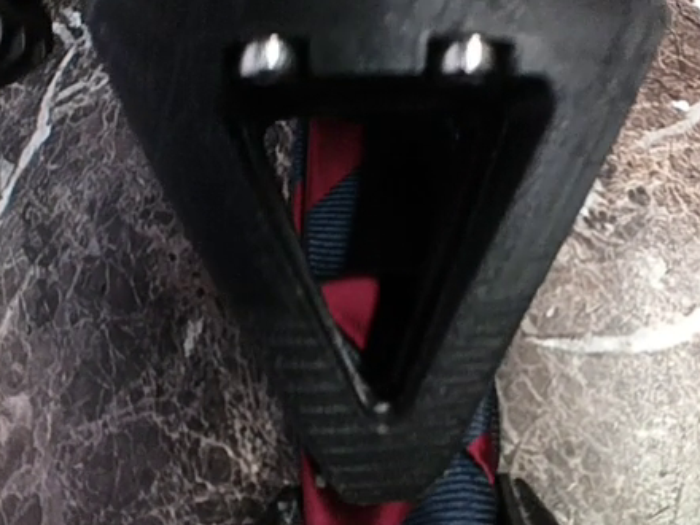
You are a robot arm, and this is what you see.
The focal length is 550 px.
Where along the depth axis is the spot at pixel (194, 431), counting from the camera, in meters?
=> 0.112 m
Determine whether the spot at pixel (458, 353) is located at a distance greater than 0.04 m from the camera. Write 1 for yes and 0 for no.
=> 1
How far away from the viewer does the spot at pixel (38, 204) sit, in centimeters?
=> 14.1 cm
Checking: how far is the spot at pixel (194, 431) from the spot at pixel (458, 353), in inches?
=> 2.7 in
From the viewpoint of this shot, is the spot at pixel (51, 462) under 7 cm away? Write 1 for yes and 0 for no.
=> 0
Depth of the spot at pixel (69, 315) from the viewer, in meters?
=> 0.126 m
